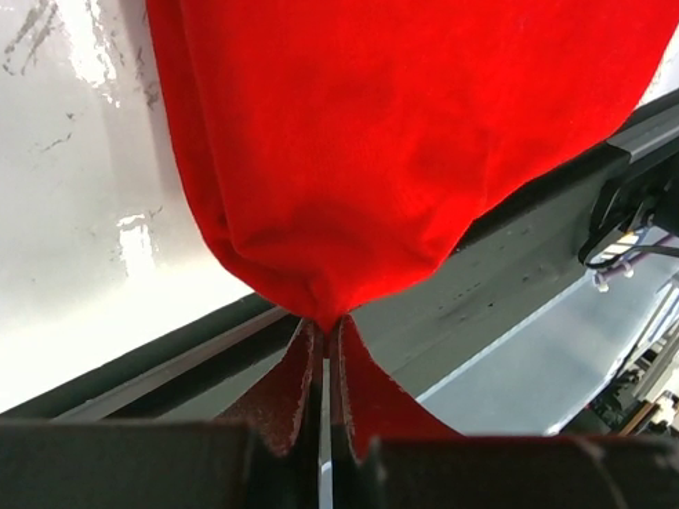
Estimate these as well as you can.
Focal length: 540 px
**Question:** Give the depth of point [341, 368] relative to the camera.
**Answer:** Roughly 10.3 cm from the viewpoint.

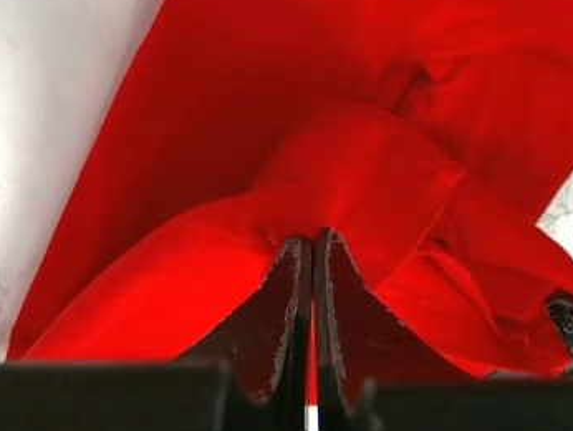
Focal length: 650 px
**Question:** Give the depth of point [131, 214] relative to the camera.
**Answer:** Roughly 23.9 cm from the viewpoint.

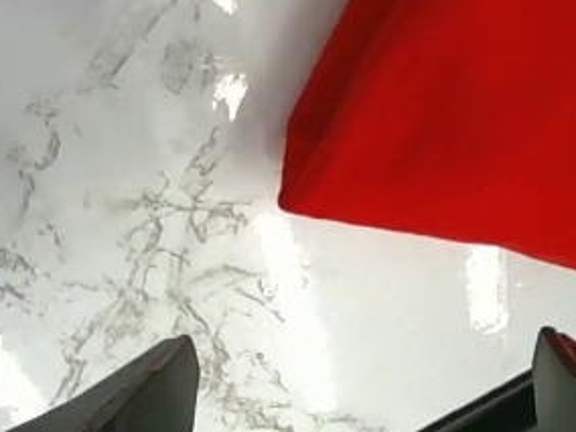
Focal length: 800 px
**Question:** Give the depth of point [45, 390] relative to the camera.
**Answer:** Roughly 20.5 cm from the viewpoint.

